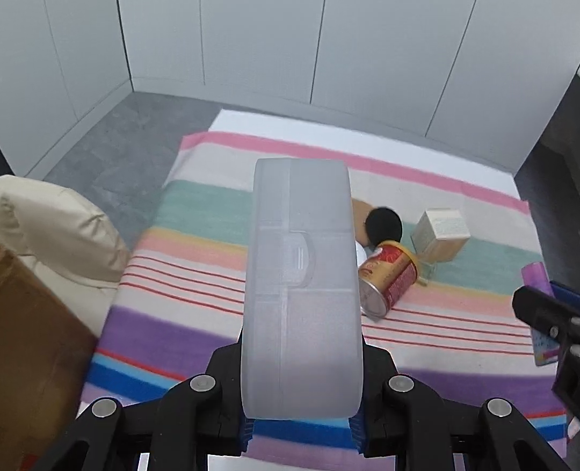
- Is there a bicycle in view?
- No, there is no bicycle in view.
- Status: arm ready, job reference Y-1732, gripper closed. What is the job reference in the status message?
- It is Y-1732.
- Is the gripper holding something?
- Yes, a whitish translucent case.
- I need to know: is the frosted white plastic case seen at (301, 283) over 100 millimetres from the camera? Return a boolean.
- False
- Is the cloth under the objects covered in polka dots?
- No, it has stripes.
